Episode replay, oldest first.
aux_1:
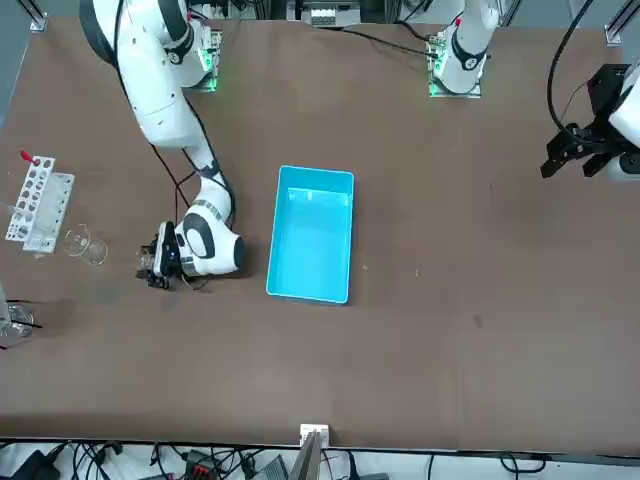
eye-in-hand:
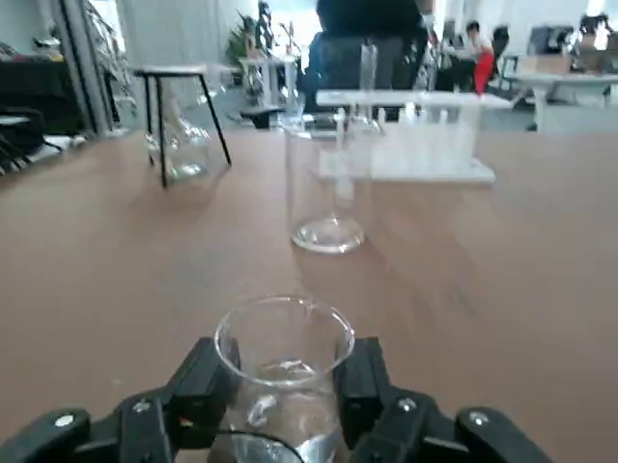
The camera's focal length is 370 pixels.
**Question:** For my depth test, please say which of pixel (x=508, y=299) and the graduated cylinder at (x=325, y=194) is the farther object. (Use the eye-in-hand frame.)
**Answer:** graduated cylinder at (x=325, y=194)

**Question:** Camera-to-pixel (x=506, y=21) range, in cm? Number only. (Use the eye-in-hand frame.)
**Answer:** 513.0

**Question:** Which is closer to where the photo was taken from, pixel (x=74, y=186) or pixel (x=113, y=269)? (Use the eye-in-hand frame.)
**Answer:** pixel (x=113, y=269)

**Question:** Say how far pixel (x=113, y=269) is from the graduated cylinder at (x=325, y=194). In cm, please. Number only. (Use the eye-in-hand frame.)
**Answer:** 17.4

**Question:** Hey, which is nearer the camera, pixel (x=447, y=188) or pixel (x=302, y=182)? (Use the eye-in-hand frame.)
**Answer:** pixel (x=302, y=182)

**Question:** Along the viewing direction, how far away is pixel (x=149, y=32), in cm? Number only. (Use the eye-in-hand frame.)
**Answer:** 458.1

